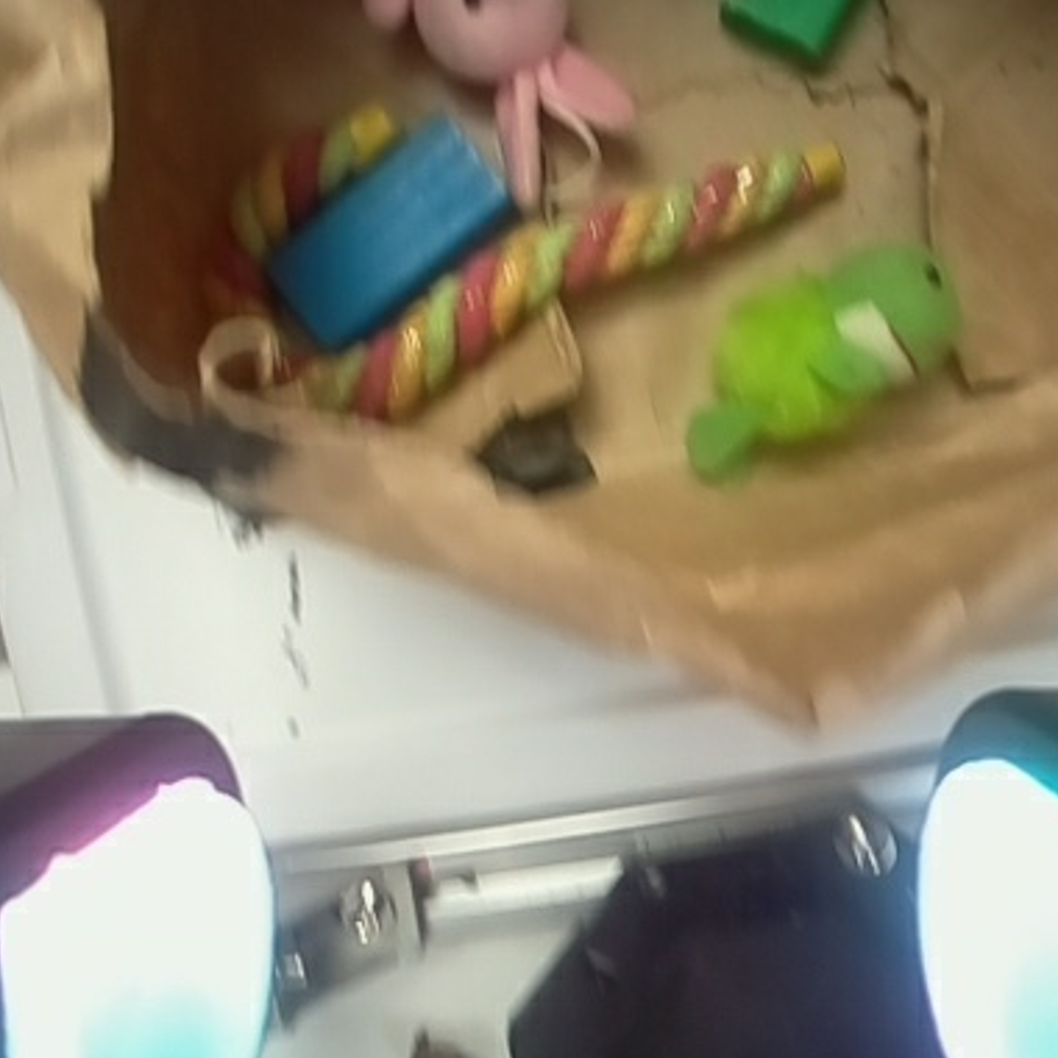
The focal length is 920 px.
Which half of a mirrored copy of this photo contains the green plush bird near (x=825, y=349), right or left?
Left.
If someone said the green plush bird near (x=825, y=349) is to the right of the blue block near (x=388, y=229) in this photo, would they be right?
Yes.
